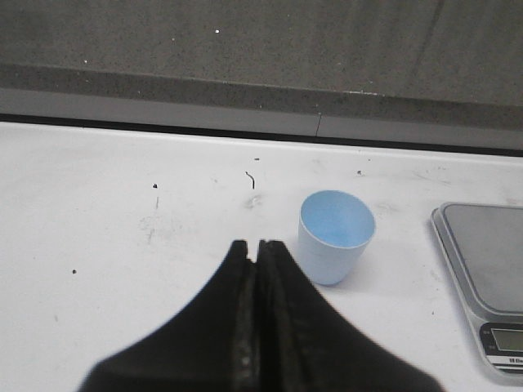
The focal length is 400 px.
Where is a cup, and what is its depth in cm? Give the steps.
Location: (337, 228)
Edges: (333, 283), (338, 191)
Size in the image = sqrt((338 - 333)^2 + (283 - 191)^2) = 92 px
Physical size ≈ 9.8 cm
Depth = focal length * physical size / size in the image = 400 * 9.8 / 92 = 42.6 cm
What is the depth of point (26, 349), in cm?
35.7
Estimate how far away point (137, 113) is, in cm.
58.2
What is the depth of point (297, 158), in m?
0.584
